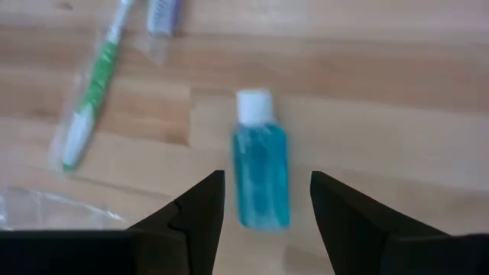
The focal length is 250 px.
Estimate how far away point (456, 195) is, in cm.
14.7
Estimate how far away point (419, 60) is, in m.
0.137
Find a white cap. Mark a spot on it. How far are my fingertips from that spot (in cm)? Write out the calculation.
Where the fingertips would meet: at (268, 181), depth ≈ 10.9 cm
White cap: at (255, 99), depth ≈ 14.7 cm
Ahead = object depth - fingertip depth = 14.7 - 10.9 = 3.8 cm
Right of the fingertips ≈ -0.4 cm
Down from the fingertips ≈ -4.2 cm
Distance = √(ahead² + right² + down²) = √(3.8² + (-0.4)² + (-4.2)²) = 5.7 cm
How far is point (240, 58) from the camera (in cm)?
16.2
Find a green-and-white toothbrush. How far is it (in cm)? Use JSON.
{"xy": [87, 111], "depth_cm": 19.4}
